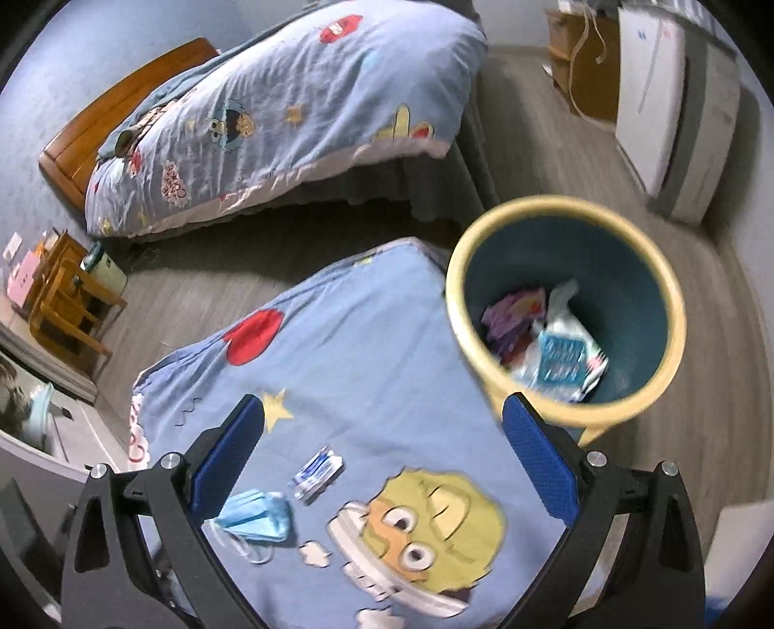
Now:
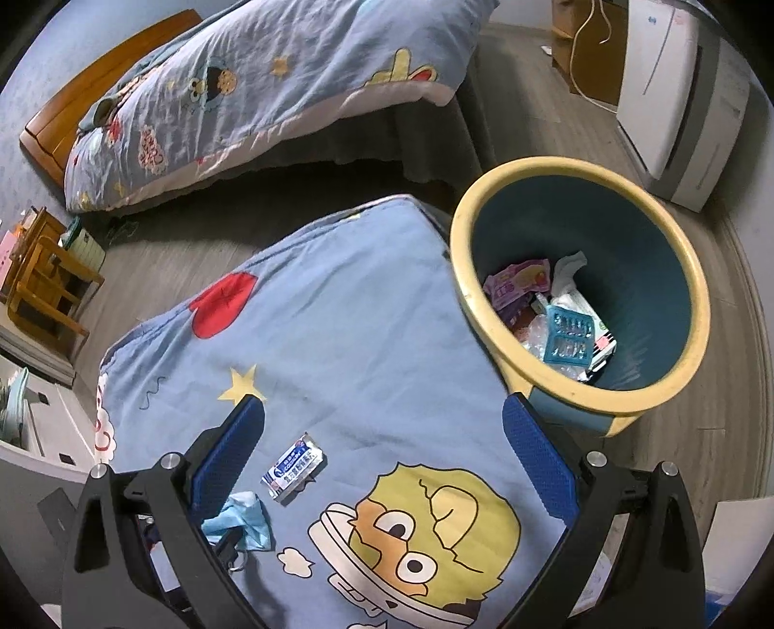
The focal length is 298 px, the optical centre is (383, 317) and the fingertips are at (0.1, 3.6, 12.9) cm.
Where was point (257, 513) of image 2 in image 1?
[282, 512]
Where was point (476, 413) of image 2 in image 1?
[469, 427]
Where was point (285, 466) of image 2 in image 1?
[309, 471]
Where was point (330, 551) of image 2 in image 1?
[344, 543]
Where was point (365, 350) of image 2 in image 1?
[377, 376]
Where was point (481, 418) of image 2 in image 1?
[474, 431]
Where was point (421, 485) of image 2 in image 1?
[422, 485]
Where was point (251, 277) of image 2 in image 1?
[279, 314]
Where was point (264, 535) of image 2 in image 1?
[286, 530]
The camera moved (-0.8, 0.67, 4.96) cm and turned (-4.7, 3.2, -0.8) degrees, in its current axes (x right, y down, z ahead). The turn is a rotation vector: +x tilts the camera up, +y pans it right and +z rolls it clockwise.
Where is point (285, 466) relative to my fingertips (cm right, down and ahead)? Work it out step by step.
Match in image 1: (309, 471)
Lens distortion: too large to triangulate
Depth ≈ 19.5 cm
Right of the camera ≈ -7.3 cm
Down from the camera ≈ 11.2 cm
Offset = (right, down, depth) - fingertips = (-7.3, 11.2, 19.5) - (0.1, 3.6, 12.9) = (-7.4, 7.6, 6.6) cm
Between the fingers? no
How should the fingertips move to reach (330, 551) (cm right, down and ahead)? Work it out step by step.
Match in image 1: (344, 543)
Lens distortion: significant, but it mostly cancels in the depth
With the camera's turn undone = (344, 543) rotated by (4.7, -3.2, 0.8) degrees = (327, 508)
Parallax in y = 508 - 551 = -43 px
Pixels from centre = 508 - 317 = 191 px
Depth = (focal length * move down - pixels from centre * move ahead) / parallax = (298 * 0.67 - 191 * 4.96) / (-43) = (199.66 - 947.36) / (-43) = -747.7 / (-43) = 17.4 cm
Right of the camera ≈ -4.1 cm
Down from the camera ≈ 18.1 cm
Offset = (right, down, depth) - fingertips = (-4.1, 18.1, 17.4) - (0.1, 3.6, 12.9) = (-4.2, 14.5, 4.5) cm
Between the fingers? no
